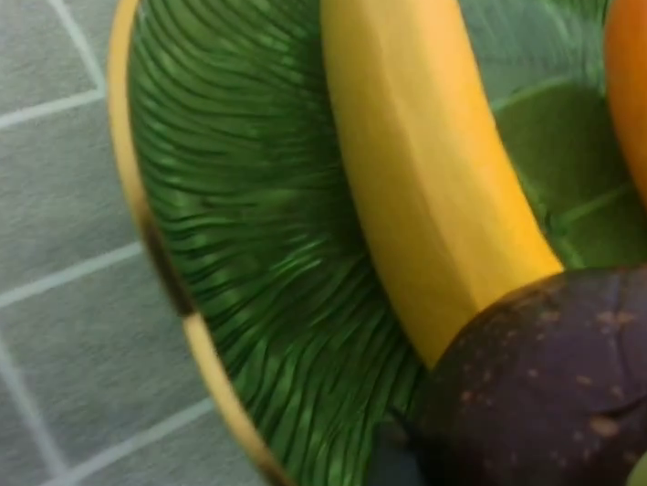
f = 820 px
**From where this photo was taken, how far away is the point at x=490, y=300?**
About 175 mm

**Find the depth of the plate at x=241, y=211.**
About 190 mm

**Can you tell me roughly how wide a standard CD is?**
About 12 centimetres

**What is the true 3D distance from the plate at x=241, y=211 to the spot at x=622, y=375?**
About 115 mm

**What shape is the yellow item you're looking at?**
Long and slightly curved

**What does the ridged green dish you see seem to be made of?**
Glass, or clear plastic

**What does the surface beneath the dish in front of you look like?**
It's a grey surface with a pattern of pale lines, like tiles.

